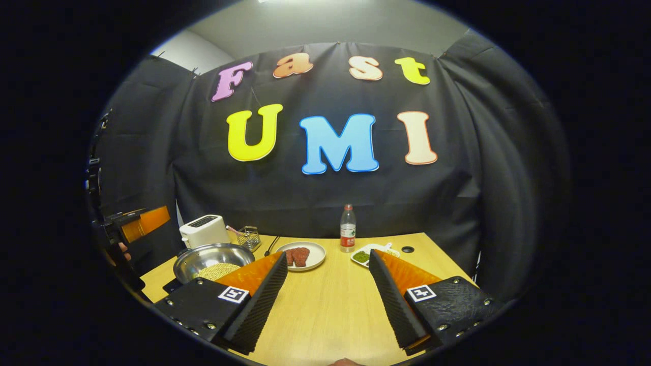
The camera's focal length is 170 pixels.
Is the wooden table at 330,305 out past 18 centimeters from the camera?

Yes

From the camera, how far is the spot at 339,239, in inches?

Approximately 28.5 inches.

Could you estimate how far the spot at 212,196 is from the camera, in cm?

It's about 76.5 centimeters away.

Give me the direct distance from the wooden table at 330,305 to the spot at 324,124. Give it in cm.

77.5 centimeters or so.

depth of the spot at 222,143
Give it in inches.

Estimated at 28.7 inches.

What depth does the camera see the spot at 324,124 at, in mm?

695 millimeters from the camera.

